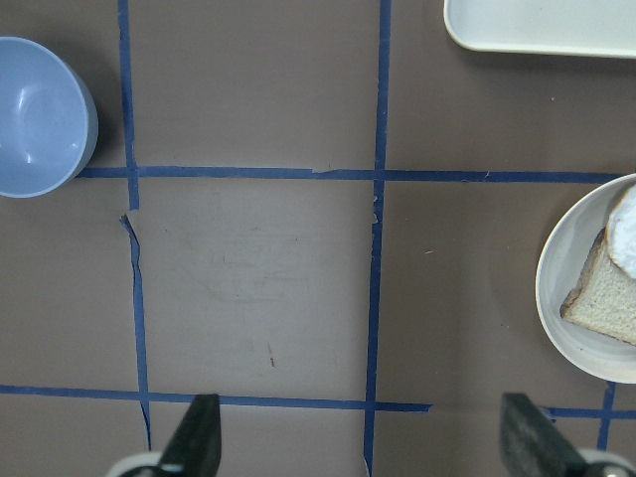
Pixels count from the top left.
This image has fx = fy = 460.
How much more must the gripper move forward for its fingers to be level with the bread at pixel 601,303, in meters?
Approx. 0.271 m.
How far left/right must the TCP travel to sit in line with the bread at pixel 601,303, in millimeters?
Roughly 249 mm right.
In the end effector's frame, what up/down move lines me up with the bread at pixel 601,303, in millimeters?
Go 32 mm down.
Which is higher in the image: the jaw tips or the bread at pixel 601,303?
The bread at pixel 601,303 is higher in the image.
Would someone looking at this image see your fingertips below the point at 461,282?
Yes.
